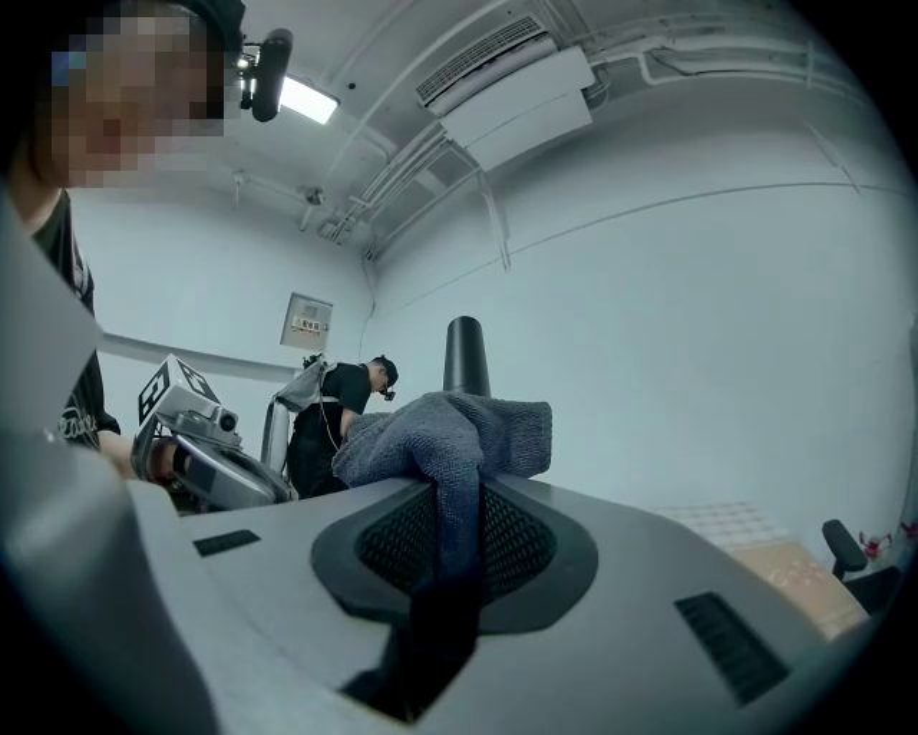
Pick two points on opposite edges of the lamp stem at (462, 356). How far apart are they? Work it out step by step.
True size ≈ 3.6 cm
Edges: (445, 356), (485, 356)
Size in the image = 485 − 445 = 40 px
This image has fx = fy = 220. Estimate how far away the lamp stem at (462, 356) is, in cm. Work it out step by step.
Distance from the camera = focal length × true size ÷ size in the image = 220 × 3.6 ÷ 40 = 19.8 cm
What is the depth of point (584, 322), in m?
0.962
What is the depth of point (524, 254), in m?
1.248
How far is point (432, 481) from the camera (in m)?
0.090
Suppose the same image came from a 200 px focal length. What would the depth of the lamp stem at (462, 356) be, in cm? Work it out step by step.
Distance from the camera = focal length × true size ÷ size in the image = 200 × 3.6 ÷ 40 = 18.0 cm
